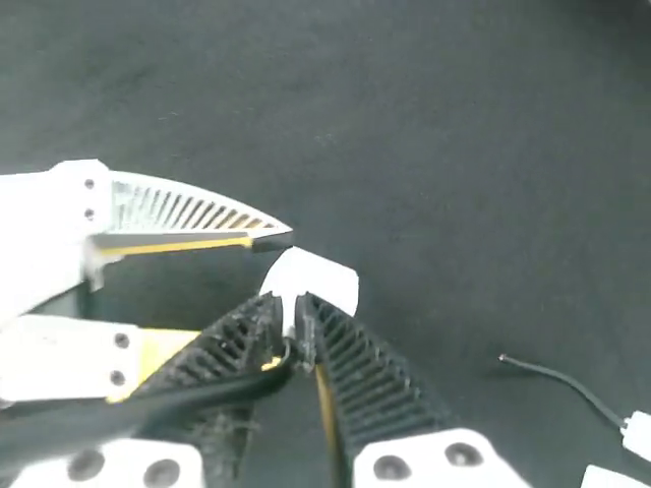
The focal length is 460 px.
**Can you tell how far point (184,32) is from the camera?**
29.0 centimetres

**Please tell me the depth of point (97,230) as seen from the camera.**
14.5 centimetres

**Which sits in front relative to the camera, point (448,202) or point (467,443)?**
point (467,443)

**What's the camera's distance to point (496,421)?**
31.6 centimetres

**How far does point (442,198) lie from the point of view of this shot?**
31.3 centimetres

